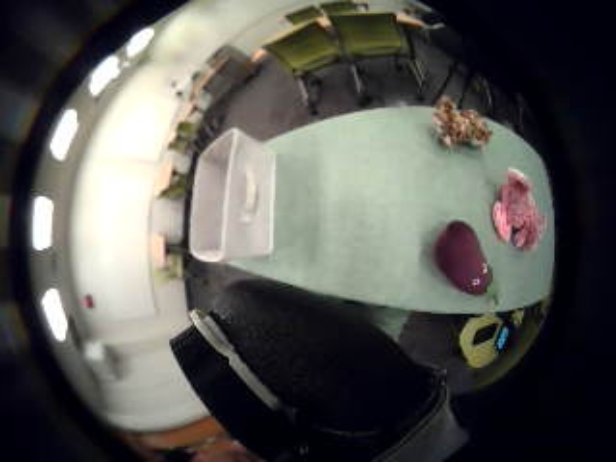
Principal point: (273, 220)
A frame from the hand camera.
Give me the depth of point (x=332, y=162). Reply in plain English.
33.8 cm or so.
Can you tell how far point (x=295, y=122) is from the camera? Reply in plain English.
Maybe 137.4 cm.
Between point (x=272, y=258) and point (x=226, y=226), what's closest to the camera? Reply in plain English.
That's point (x=226, y=226).
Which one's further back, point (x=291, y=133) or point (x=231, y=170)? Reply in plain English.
Point (x=291, y=133) is deeper.
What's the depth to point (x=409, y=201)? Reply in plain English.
I'd estimate 22.5 cm.
